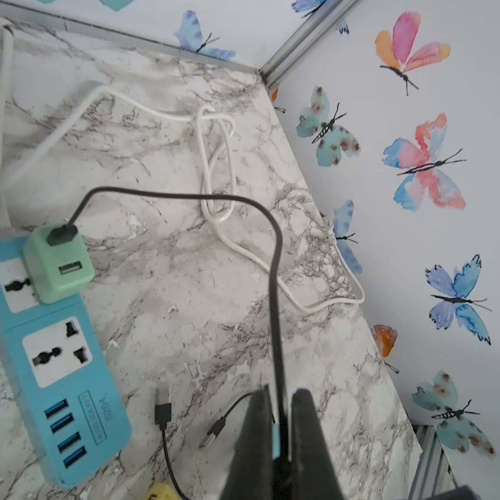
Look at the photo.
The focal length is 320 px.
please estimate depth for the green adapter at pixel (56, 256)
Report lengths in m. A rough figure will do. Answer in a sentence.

The camera is separated from the green adapter at pixel (56, 256) by 0.20 m.

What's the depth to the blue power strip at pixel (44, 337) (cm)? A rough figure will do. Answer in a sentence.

The blue power strip at pixel (44, 337) has a depth from the camera of 22 cm.

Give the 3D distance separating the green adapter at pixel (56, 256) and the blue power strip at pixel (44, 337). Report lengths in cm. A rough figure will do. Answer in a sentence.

The 3D distance between the green adapter at pixel (56, 256) and the blue power strip at pixel (44, 337) comes to 6 cm.

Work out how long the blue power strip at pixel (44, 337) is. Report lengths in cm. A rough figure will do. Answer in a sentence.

In the real world, the longest dimension of the blue power strip at pixel (44, 337) is about 16 cm.

